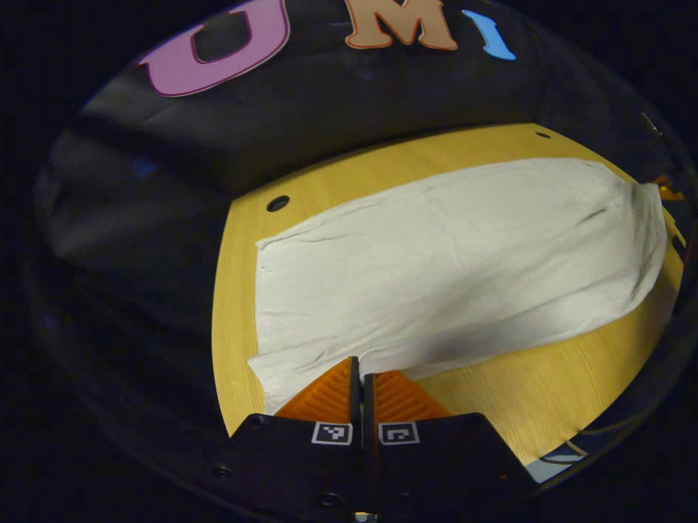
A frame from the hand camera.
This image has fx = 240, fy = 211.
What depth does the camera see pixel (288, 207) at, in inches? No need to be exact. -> It's 15 inches away.
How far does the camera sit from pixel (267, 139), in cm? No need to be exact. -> Around 38 centimetres.
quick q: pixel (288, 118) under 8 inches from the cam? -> nope
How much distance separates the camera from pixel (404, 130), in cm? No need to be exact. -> About 44 centimetres.
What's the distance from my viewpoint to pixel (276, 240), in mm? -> The camera is 337 millimetres from pixel (276, 240).
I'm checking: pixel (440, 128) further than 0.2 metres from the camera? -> yep
